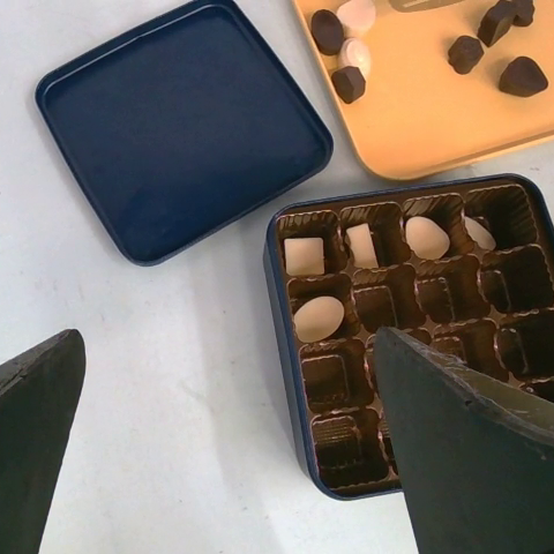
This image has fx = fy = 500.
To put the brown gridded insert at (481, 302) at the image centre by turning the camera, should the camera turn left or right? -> right
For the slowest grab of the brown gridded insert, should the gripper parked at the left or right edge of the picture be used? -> left
